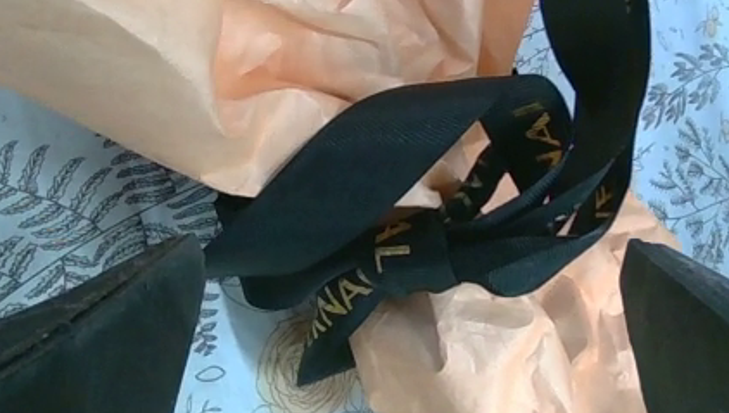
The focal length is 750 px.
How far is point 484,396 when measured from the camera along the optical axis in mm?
204

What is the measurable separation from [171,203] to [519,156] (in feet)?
0.348

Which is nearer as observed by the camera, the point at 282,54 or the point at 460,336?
the point at 282,54

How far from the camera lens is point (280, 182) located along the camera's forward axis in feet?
0.565

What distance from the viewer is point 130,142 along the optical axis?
5.98 inches

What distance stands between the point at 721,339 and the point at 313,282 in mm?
116

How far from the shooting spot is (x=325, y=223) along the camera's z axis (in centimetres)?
17.8

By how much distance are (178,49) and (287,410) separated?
0.486 feet

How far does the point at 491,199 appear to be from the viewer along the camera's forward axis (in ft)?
0.660

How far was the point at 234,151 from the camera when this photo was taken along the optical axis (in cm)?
15.9

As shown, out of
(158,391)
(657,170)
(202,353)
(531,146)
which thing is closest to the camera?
(158,391)

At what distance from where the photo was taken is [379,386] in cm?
22.0

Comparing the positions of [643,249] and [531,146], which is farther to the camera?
[531,146]

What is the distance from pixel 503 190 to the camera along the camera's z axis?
0.202 m

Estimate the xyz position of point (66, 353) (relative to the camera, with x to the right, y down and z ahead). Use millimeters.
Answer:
(-37, 18, 97)

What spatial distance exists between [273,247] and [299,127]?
0.100 ft

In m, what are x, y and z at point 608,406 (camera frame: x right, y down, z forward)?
(0.087, 0.071, 0.261)

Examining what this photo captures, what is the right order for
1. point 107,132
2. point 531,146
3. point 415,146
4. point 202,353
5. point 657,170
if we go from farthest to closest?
point 657,170 → point 202,353 → point 531,146 → point 415,146 → point 107,132

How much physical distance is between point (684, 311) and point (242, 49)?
4.05 inches

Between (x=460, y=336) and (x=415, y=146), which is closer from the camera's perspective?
(x=415, y=146)

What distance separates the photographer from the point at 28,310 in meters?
0.107

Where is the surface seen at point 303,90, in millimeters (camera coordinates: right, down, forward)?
(-14, -26, 170)

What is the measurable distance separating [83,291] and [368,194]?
0.076m
